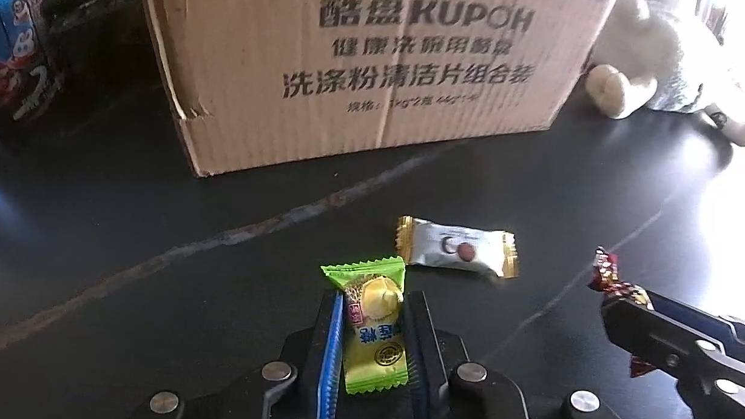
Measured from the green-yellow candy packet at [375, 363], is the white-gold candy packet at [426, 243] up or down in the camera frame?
up
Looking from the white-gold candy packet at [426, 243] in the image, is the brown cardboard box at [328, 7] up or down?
up
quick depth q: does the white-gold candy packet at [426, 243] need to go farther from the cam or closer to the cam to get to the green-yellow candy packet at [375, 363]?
closer
